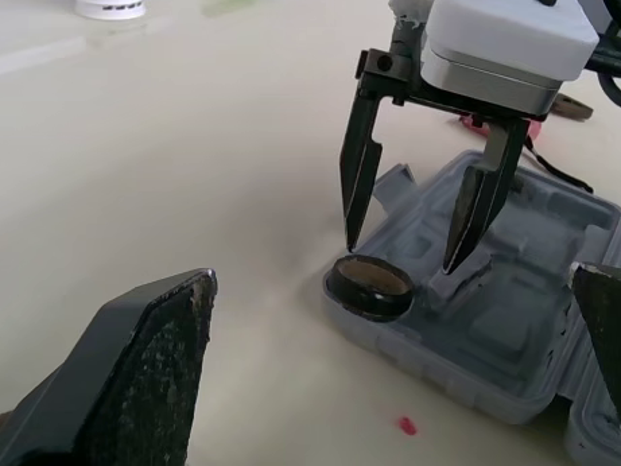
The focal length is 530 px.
Measured from the camera, the farther of point (350, 233) and point (454, 26) is point (350, 233).
The distance from the camera to point (395, 430) is 213 millimetres.
The range from the camera to point (587, 446) is 195 millimetres.
The camera sees point (140, 424) at a depth of 68 millimetres.
